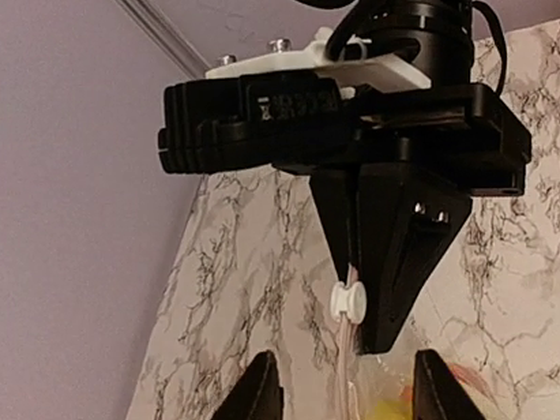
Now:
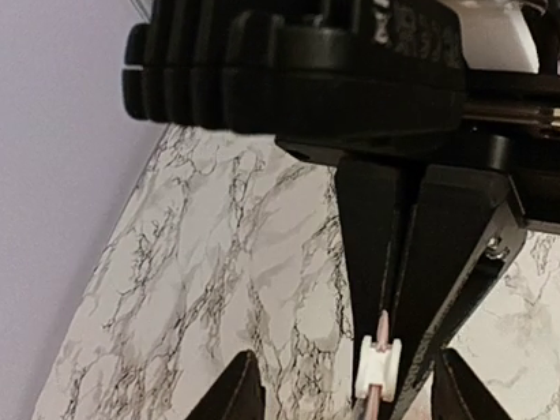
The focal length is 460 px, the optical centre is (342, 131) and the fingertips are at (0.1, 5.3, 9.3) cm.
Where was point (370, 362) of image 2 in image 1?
[339, 297]
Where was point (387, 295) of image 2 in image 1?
[353, 255]
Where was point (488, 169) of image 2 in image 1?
[397, 161]
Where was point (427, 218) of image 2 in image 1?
[365, 200]
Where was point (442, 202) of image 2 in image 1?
[372, 187]
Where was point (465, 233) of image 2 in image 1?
[389, 206]
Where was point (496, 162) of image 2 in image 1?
[403, 155]
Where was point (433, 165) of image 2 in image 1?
[364, 164]
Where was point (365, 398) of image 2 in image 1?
[340, 323]
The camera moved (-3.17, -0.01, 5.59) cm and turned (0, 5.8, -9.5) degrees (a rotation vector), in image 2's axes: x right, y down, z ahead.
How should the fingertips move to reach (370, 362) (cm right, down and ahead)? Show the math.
In image 1: (339, 297)
Lens distortion: noticeable, but triangulation still works here
With the camera's turn undone = (339, 297) rotated by (0, -5.8, 9.5) degrees = (265, 292)
Parallax in x = 265 - 370 = -105 px
Pixels from centre = 265 - 342 = -77 px
Depth = (focal length × move right - pixels from centre × move ahead) / parallax = (460 × (-3.17) - (-77) × 5.59) / (-105) = (-1458.2 - (-430.43)) / (-105) = -1027.77 / (-105) = 9.8 cm
Right of the camera ≈ 0.7 cm
Down from the camera ≈ 5.4 cm
From the fingertips = (right, down, depth) - fingertips = (0.7, 5.4, 9.8) - (0.1, 5.3, 9.3) = (0.6, 0.1, 0.5) cm
Would closing now pinch that exact spot? yes
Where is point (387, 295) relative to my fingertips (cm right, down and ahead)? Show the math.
In image 1: (353, 255)
Lens distortion: small
With the camera's turn undone = (353, 255) rotated by (0, -5.8, 9.5) degrees = (286, 252)
Parallax in x = 286 - 387 = -101 px
Pixels from centre = 286 - 342 = -56 px
Depth = (focal length × move right - pixels from centre × move ahead) / parallax = (460 × (-3.17) - (-56) × 5.59) / (-101) = (-1458.2 - (-313.04)) / (-101) = -1145.16 / (-101) = 11.3 cm
Right of the camera ≈ 1.2 cm
Down from the camera ≈ 4.2 cm
From the fingertips = (right, down, depth) - fingertips = (1.2, 4.2, 11.3) - (0.1, 5.3, 9.3) = (1.1, -1.1, 2.0) cm
Would closing now pinch that exact spot? no
